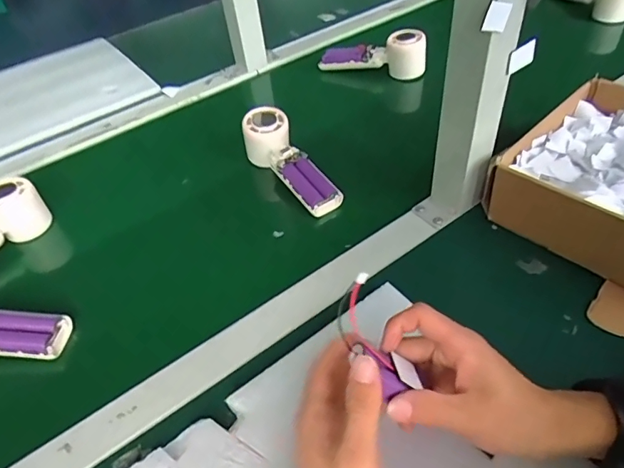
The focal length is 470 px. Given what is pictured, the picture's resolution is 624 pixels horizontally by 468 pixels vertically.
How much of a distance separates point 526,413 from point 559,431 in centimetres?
2.3

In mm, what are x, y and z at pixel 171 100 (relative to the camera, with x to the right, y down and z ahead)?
(-218, -207, 727)

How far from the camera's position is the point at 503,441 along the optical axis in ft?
0.937

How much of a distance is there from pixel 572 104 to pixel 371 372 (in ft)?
1.409

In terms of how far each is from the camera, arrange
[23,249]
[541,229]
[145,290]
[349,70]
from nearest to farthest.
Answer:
[541,229] → [23,249] → [145,290] → [349,70]

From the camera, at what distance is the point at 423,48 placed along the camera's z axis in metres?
0.695

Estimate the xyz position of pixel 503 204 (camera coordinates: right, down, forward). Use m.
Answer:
(0.190, -0.029, 0.465)

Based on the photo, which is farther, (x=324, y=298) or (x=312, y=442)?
(x=324, y=298)

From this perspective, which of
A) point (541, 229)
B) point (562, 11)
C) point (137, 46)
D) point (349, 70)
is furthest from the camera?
point (137, 46)

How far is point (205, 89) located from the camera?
29.00 inches

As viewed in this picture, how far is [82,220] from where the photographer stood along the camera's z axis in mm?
609

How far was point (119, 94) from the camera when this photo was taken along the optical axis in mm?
736

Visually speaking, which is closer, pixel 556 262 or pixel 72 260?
pixel 556 262

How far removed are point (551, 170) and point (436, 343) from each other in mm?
251

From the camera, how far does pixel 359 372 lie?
0.267 metres

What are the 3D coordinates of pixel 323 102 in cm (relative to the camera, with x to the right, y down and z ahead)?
(1.9, -22.2, 79.2)

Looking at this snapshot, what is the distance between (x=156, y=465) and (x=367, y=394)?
0.184 m

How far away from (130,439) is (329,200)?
298 millimetres

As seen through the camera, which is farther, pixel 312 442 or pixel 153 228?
pixel 153 228

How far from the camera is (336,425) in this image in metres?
0.282

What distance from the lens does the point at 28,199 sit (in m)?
0.533

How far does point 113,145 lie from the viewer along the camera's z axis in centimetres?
63.6

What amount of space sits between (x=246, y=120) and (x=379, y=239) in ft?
0.745
